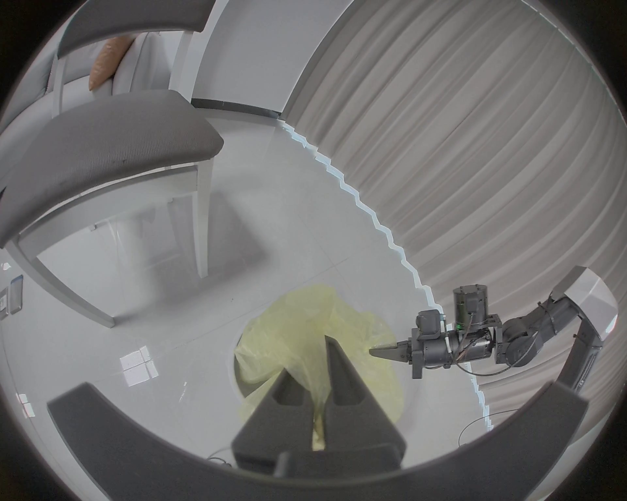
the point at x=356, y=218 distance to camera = 118.2 centimetres
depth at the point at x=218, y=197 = 68.4 centimetres
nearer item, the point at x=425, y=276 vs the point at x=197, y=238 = The point at x=197, y=238
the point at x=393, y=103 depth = 92.6 centimetres
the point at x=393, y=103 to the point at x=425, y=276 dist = 132.9 centimetres
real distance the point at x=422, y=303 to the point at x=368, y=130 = 137.3 centimetres
